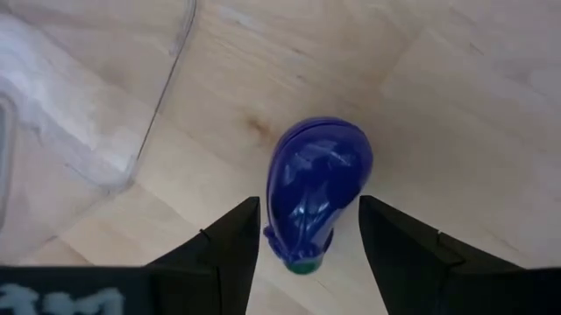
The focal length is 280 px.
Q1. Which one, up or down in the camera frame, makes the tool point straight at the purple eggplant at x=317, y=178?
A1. Up.

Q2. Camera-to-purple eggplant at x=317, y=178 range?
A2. Looks like 9.7 cm.

